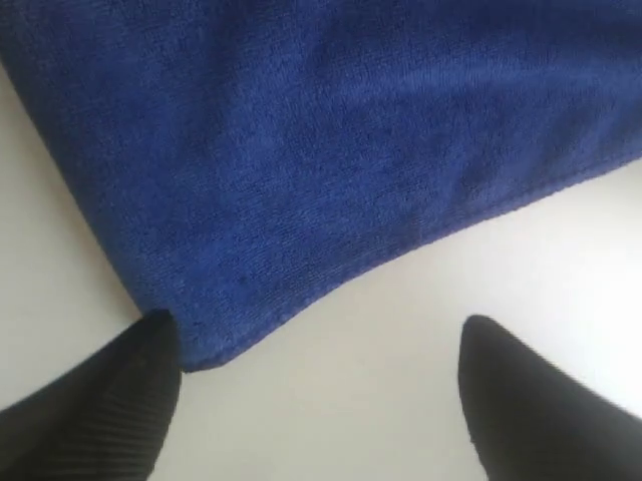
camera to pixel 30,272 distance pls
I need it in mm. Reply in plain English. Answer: The depth is 152 mm.
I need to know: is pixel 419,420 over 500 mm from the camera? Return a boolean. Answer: false
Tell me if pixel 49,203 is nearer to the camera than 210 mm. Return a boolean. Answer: true
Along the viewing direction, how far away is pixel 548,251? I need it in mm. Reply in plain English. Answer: 219 mm.
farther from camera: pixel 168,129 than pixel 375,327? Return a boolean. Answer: false
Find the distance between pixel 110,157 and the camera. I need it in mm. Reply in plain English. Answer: That's 142 mm.
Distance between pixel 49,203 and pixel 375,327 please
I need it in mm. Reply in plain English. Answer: approx 126 mm
